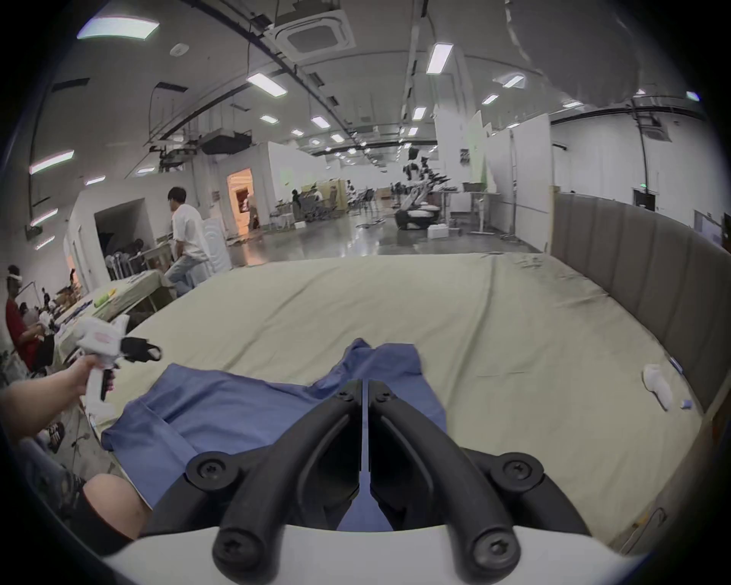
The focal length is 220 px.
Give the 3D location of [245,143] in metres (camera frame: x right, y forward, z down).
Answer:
(-3.954, 5.334, -4.946)

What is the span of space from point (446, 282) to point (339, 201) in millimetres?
7047

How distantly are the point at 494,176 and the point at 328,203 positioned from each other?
5.277 m

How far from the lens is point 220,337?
527 mm

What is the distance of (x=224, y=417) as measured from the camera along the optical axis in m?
0.287

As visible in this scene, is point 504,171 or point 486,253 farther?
point 504,171

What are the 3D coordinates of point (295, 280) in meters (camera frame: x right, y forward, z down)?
(-0.293, 0.876, -0.054)

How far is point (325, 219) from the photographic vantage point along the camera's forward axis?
21.832 ft

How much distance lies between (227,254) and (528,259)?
11.084ft

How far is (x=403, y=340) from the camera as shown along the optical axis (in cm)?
46.3

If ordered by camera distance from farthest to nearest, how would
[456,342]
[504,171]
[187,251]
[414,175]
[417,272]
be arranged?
[414,175] → [504,171] → [187,251] → [417,272] → [456,342]

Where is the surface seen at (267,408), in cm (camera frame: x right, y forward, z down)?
(-16.7, 31.4, 19.7)

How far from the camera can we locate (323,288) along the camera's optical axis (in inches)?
30.01

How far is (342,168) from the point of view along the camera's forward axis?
716.6 cm

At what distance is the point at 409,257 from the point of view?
1016 mm

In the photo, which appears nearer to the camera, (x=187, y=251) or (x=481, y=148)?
(x=187, y=251)

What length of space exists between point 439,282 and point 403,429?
691 millimetres

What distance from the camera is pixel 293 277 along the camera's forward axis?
908mm

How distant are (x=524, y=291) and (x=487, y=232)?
10.687ft

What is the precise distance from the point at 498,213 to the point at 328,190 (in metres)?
5.352

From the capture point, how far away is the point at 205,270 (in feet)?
6.801

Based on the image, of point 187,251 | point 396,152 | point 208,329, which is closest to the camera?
point 208,329

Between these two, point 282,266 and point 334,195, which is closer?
point 282,266
